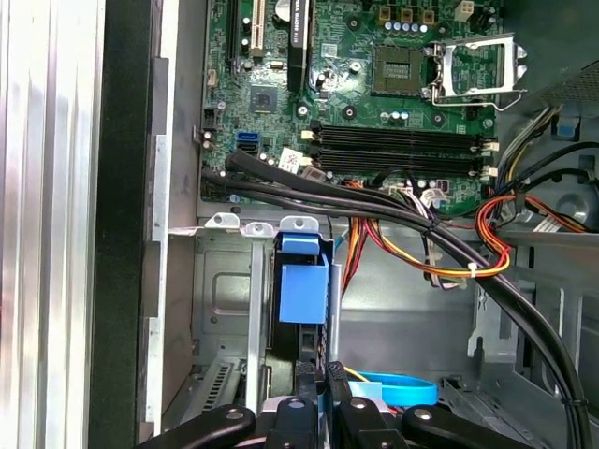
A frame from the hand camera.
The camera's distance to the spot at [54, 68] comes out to 12.3 inches.
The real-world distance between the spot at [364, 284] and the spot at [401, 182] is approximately 3.7 inches.
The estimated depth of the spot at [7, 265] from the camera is 12.4 inches.
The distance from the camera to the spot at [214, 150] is 11.8 inches.
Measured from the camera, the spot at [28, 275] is 12.4 inches away.
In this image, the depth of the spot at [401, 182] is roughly 11.7 inches.
